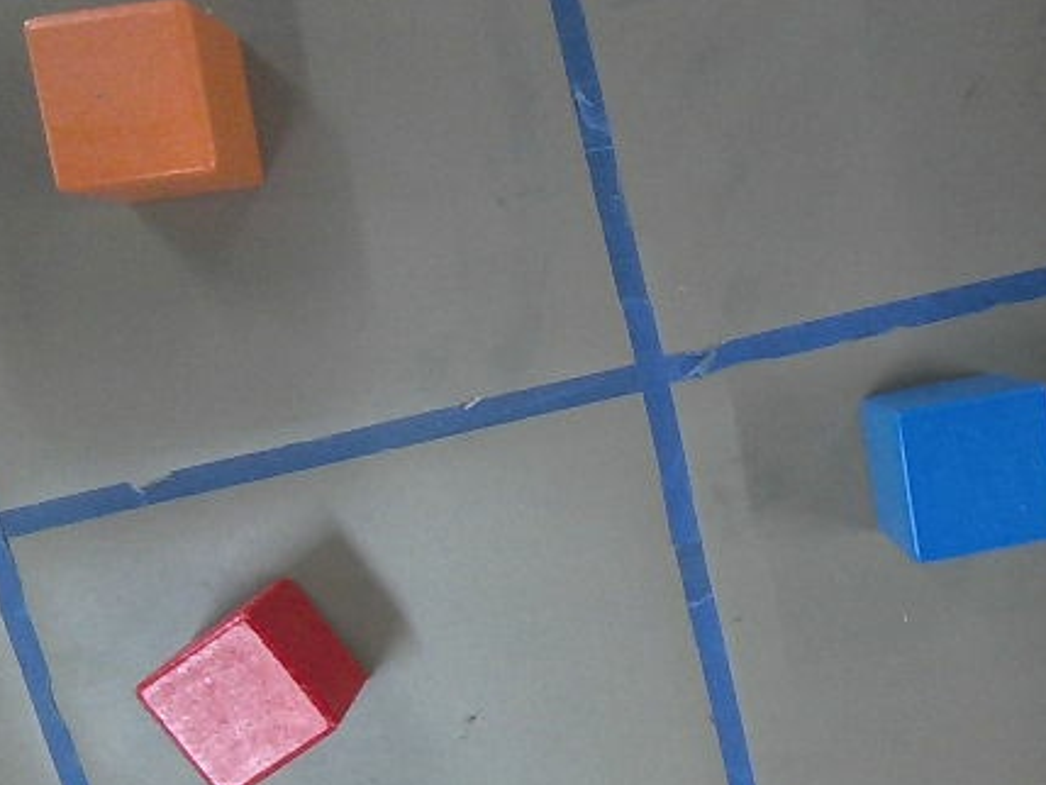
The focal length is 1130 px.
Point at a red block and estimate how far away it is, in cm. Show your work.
Location: (266, 683)
Edges: (182, 749), (332, 632)
Size in the image = sqrt((332 - 182)^2 + (749 - 632)^2) = 190 px
Physical size: about 6.4 cm
Distance = focal length * physical size / size in the image = 1130 * 6.4 / 190 = 38.1 cm
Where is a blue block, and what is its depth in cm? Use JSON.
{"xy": [964, 452], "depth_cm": 35.2}
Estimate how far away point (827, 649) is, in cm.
41.9
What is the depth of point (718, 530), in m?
0.409
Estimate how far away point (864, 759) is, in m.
0.428
